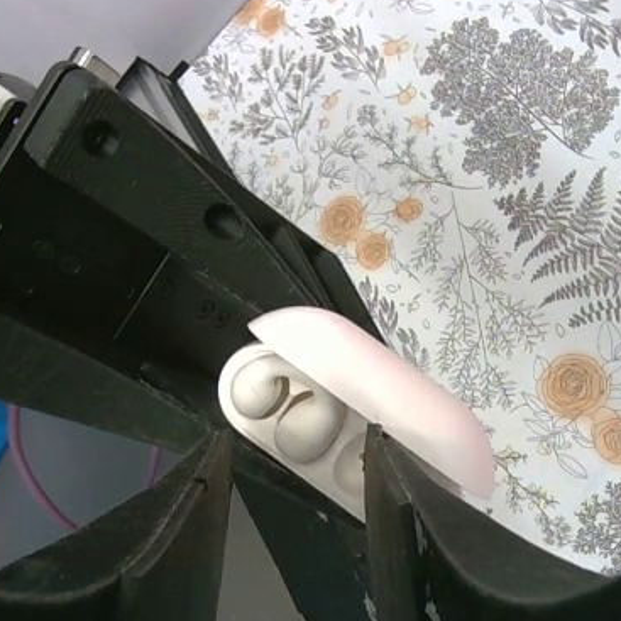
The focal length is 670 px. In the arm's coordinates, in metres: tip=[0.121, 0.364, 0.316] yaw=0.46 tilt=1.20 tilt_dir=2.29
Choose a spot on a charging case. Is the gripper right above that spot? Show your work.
Charging case: at (388, 395)
Going straight down, the gripper lands at: (317, 450)
Offset right in the picture ≈ 0.022 m
Offset up in the picture ≈ 0.009 m
Picture right, in the arm's axes = (cos(yaw), sin(yaw)) = (cos(0.46), sin(0.46)) = (0.896, 0.444)
Picture up, in the arm's axes = (-sin(yaw), cos(yaw)) = (-0.444, 0.896)
Move = offset right × picture right + offset up × picture up = 0.022 × (0.896, 0.444) + 0.009 × (-0.444, 0.896) = (0.016, 0.018) m
New position = tip + move = (0.121, 0.364) + (0.016, 0.018) = (0.137, 0.382) m
Length of the move = √(0.016² + 0.018²) = 0.024 m
Lined up (within 0.02 m)? 0.024 ≥ 0.02, so no
